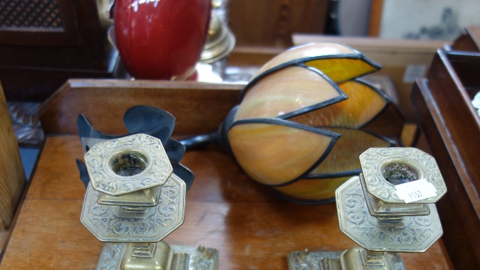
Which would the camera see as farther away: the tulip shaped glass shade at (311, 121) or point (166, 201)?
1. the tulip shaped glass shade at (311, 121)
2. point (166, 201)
1
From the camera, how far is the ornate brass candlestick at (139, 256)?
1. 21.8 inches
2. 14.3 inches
1
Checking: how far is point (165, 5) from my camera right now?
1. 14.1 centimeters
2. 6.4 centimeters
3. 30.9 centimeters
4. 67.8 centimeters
4
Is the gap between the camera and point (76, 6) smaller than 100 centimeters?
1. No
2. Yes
2
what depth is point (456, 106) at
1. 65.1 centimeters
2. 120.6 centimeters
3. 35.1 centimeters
1
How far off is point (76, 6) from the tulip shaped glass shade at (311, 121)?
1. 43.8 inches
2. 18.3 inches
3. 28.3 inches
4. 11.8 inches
4
